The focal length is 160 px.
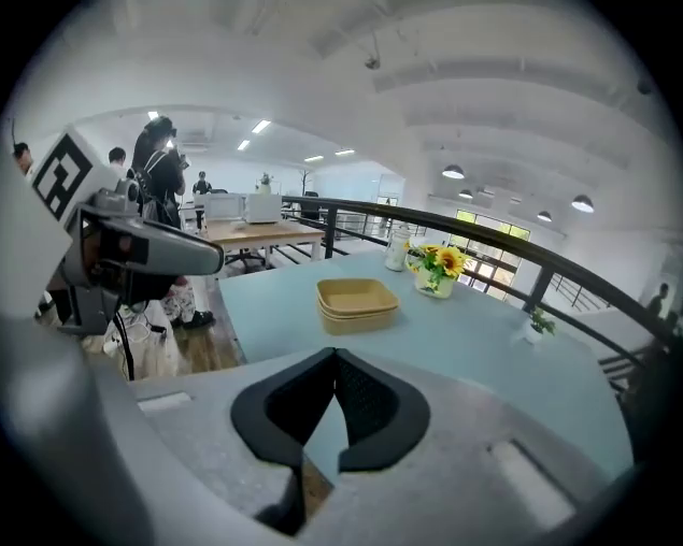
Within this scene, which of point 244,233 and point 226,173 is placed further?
point 226,173

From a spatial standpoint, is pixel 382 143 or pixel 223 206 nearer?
pixel 223 206

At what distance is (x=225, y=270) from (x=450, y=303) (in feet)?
8.22

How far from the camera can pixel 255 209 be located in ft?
3.86

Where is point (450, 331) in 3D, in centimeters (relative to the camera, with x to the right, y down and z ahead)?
(26.1, 14.2, 34.2)

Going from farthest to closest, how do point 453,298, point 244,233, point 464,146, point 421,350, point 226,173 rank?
point 226,173
point 464,146
point 244,233
point 453,298
point 421,350

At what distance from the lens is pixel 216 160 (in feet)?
11.10

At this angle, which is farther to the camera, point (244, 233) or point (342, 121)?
point (342, 121)

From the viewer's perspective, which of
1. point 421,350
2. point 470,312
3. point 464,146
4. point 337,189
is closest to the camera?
point 421,350

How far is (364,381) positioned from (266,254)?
2.38 m

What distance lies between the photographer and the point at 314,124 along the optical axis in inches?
81.72

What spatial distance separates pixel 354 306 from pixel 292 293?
0.535 feet

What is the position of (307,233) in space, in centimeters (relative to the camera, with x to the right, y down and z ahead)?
(-24.4, -27.8, 112.3)

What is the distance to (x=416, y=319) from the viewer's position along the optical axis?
37.5 cm

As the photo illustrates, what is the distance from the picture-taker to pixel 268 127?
127.94 inches

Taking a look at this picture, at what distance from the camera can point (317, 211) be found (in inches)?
130.38

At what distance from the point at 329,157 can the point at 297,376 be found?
250.85 inches

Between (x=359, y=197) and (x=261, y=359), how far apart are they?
5.73m

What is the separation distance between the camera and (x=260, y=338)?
26.6cm

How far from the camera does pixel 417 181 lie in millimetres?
4646

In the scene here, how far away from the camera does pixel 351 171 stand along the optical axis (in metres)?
4.97

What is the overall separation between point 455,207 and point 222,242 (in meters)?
6.79

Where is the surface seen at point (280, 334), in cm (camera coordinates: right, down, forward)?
(-11.3, 11.5, 28.3)
